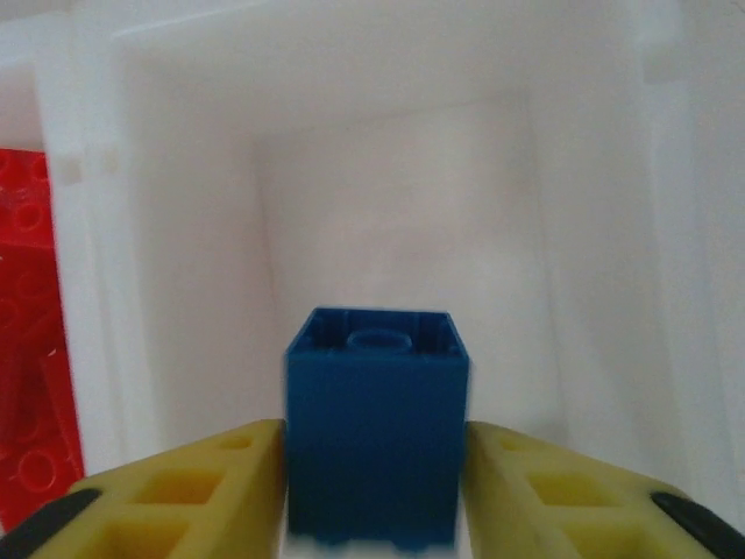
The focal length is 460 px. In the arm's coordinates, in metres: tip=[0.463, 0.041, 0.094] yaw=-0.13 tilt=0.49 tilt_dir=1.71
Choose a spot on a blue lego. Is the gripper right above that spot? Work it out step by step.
Blue lego: at (376, 395)
Going straight down, the gripper lands at: (376, 443)
Error right in the image ≈ 0.001 m
Error up in the image ≈ 0.014 m
Image right, in the arm's axes = (cos(yaw), sin(yaw)) = (cos(-0.13), sin(-0.13)) = (0.992, -0.130)
Image up, in the arm's axes = (-sin(yaw), cos(yaw)) = (0.130, 0.992)
Move = error right × image right + error up × image up = 0.001 × (0.992, -0.130) + 0.014 × (0.130, 0.992) = (0.003, 0.014) m
New position = tip + move = (0.463, 0.041) + (0.003, 0.014) = (0.466, 0.055) m
Length of the move = √(0.003² + 0.014²) = 0.014 m
Lined up (within 0.02 m)? 0.014 < 0.02, so yes
